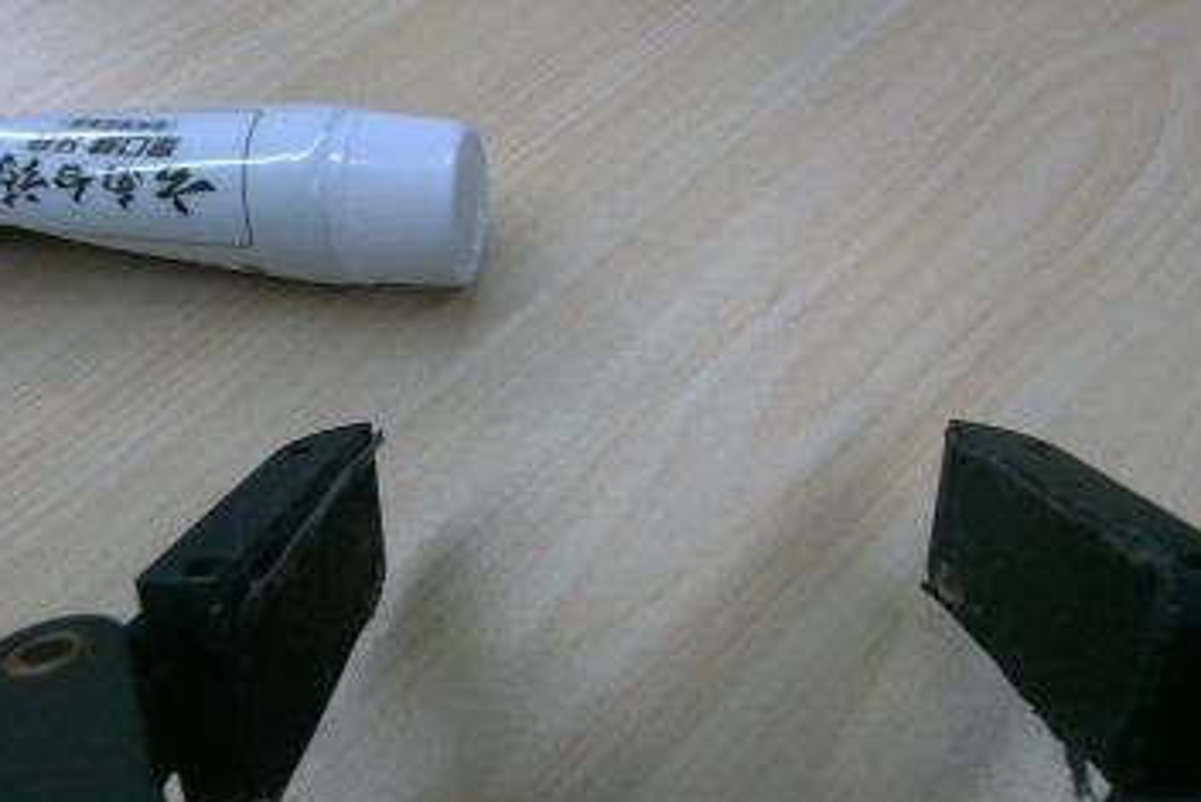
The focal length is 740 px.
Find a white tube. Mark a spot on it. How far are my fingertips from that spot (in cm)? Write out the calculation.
Where the fingertips would meet: pixel (667, 451), depth ≈ 11.2 cm
White tube: pixel (332, 196), depth ≈ 11.2 cm
Ahead = object depth − fingertip depth = 11.2 − 11.2 = 0.0 cm
Right of the fingertips ≈ -5.1 cm
Down from the fingertips ≈ -3.9 cm
Total distance = √(ahead² + right² + down²) = √(0.0² + (-5.1)² + (-3.9)²) = 6.4 cm
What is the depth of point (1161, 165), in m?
0.142
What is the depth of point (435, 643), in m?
0.107
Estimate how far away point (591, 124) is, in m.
0.149
